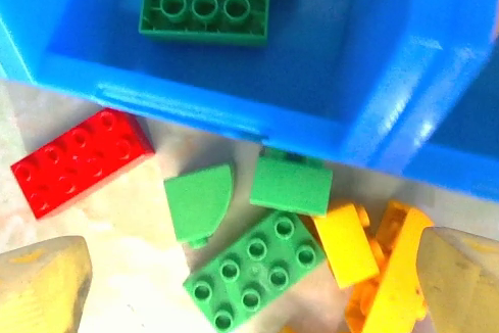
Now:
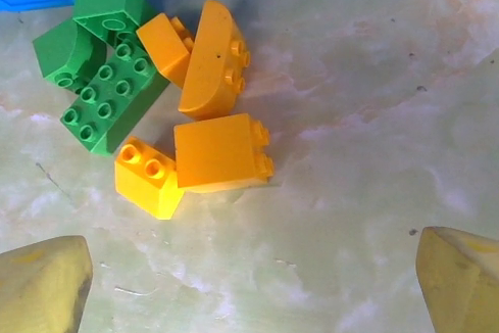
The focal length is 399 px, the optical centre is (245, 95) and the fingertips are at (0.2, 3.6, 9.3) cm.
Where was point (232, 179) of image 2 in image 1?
out of view
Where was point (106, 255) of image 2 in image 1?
out of view
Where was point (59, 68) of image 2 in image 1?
[202, 233]
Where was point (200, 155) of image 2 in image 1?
out of view
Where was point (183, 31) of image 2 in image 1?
[368, 228]
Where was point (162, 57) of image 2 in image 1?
[346, 268]
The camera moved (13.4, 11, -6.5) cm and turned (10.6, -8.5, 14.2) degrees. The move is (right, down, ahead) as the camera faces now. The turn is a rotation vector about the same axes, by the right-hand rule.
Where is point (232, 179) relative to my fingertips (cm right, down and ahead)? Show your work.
Same point in image 1: out of view, so can't triangulate
Estimated depth ~ 18.5 cm
Right of the camera = (x - centre x) * depth / focal length = (232 - 245) * 18.5 / 399 = -0.6 cm
Down from the camera = (y - centre y) * depth / focal length = (179 - 95) * 18.5 / 399 = 3.9 cm
From the fingertips = (right, down, depth) - fingertips = (-0.6, 3.9, 18.5) - (0.2, 3.6, 9.3) = (-0.8, 0.3, 9.2) cm
Would the fingertips close on that exact spot? no
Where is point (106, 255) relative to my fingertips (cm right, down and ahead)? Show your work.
Same point in image 1: out of view, so can't triangulate
Estimated depth ~ 22.2 cm
Right of the camera = (x - centre x) * depth / focal length = (106 - 245) * 22.2 / 399 = -7.7 cm
Down from the camera = (y - centre y) * depth / focal length = (255 - 95) * 22.2 / 399 = 8.9 cm
From the fingertips = (right, down, depth) - fingertips = (-7.7, 8.9, 22.2) - (0.2, 3.6, 9.3) = (-7.9, 5.3, 12.9) cm
Would the fingertips close on that exact spot? no
